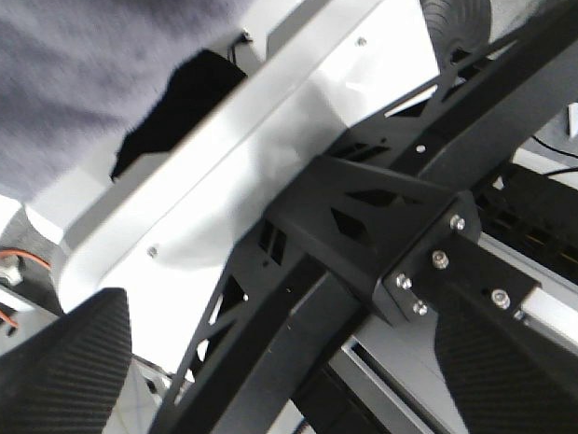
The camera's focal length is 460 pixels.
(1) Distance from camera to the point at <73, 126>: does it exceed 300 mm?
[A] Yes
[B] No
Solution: B
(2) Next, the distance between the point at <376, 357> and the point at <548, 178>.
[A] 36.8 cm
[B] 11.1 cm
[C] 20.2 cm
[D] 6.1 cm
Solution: C
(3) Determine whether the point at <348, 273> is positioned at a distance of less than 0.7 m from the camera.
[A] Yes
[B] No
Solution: A
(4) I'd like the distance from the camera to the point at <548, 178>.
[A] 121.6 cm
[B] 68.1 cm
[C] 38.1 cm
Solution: C
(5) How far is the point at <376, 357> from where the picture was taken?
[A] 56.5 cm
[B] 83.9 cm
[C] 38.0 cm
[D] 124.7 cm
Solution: C
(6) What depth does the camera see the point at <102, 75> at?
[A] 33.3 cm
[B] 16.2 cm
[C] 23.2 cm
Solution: B
